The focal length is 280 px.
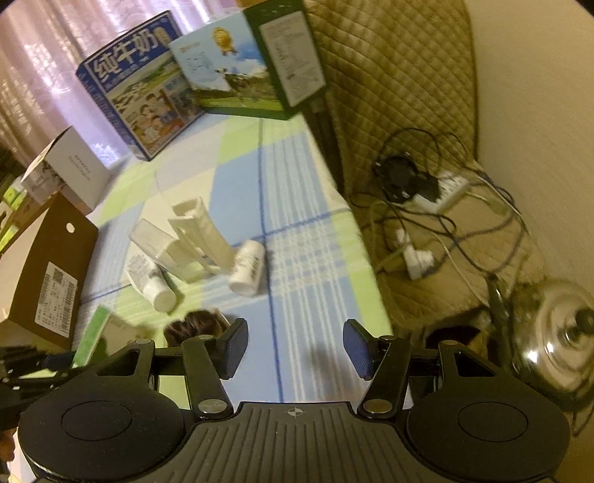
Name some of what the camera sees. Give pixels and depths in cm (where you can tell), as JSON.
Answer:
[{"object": "small white bottle", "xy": [248, 272], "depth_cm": 24.9}, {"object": "white box", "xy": [66, 170], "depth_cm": 44.0}, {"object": "steel kettle", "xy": [559, 336]}, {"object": "power strip", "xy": [442, 193], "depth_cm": 62.1}, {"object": "open brown cardboard box", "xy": [40, 276]}, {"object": "white plastic holder", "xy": [199, 232], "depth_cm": 23.9}]

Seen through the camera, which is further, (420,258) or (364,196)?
(364,196)

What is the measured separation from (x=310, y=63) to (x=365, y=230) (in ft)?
1.279

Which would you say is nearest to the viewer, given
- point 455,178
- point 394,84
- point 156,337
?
point 156,337

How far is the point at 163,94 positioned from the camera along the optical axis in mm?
502

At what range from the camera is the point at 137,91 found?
0.452 m

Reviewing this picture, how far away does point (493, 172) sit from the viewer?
620 millimetres

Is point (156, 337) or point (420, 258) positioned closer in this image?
point (156, 337)

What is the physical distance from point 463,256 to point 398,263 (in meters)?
0.154

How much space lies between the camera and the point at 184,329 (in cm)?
22.0

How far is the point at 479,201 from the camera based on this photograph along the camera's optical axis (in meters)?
0.606

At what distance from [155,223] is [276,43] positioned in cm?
32.9

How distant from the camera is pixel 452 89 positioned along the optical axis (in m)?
0.543

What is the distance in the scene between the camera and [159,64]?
461 millimetres

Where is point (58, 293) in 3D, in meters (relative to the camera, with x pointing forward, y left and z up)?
(0.306, 0.360, -0.071)

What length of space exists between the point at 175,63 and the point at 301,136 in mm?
372

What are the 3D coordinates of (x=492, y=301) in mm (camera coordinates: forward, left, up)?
(352, -304, -88)

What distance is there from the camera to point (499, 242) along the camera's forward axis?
20.75 inches
